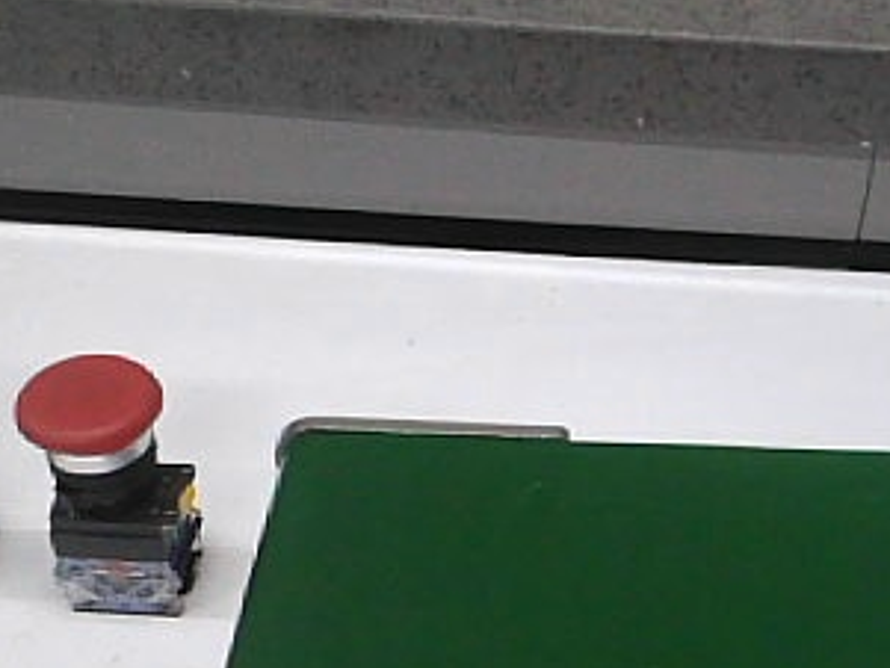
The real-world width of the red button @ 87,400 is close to 4 centimeters.
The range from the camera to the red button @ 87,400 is 40 centimeters.
